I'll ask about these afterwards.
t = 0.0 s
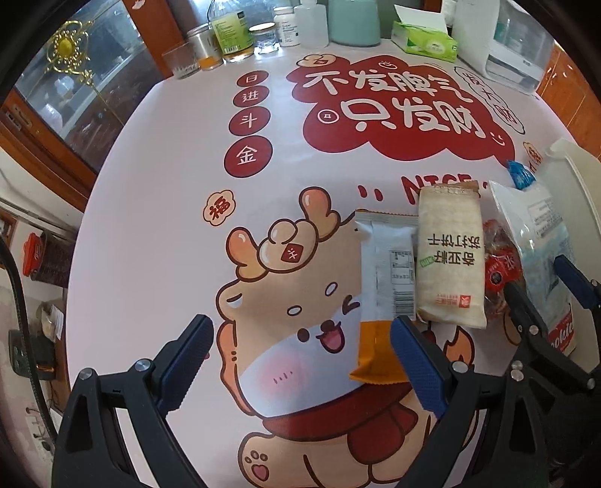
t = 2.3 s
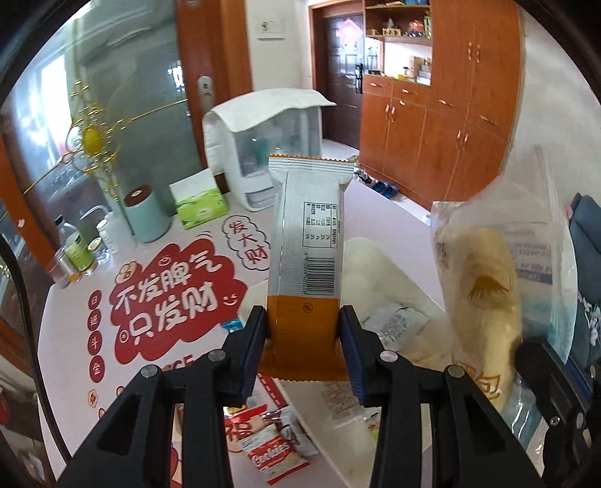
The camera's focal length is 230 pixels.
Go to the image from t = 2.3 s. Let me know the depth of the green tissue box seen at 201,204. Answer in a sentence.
The depth of the green tissue box seen at 201,204 is 559 mm.
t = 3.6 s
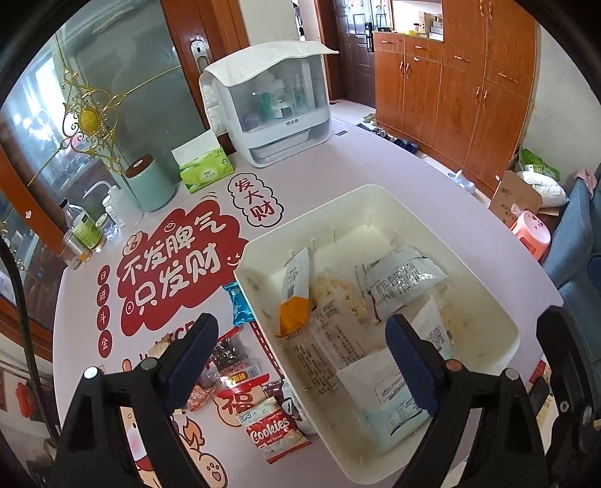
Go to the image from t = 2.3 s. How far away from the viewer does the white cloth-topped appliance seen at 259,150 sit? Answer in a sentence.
The distance between the lens and the white cloth-topped appliance seen at 259,150 is 509 mm.
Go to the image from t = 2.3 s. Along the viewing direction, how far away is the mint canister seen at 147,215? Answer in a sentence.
The distance between the lens and the mint canister seen at 147,215 is 502 mm.
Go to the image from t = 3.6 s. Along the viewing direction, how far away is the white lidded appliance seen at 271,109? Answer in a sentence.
The distance between the camera and the white lidded appliance seen at 271,109 comes out to 450 mm.
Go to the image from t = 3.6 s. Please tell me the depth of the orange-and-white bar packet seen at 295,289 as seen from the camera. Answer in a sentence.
The orange-and-white bar packet seen at 295,289 sits 290 mm from the camera.
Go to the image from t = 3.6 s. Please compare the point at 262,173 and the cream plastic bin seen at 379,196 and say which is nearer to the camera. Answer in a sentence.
From the camera's viewpoint, the closer of the point at 262,173 and the cream plastic bin seen at 379,196 is the cream plastic bin seen at 379,196.
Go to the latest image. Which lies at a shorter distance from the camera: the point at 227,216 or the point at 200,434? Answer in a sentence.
Of the point at 227,216 and the point at 200,434, nearest the camera position is the point at 200,434.
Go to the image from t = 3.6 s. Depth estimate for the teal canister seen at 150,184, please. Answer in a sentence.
The photo places the teal canister seen at 150,184 at a depth of 484 mm.
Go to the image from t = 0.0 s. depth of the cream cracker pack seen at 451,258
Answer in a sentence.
The distance between the lens and the cream cracker pack seen at 451,258 is 146 mm.
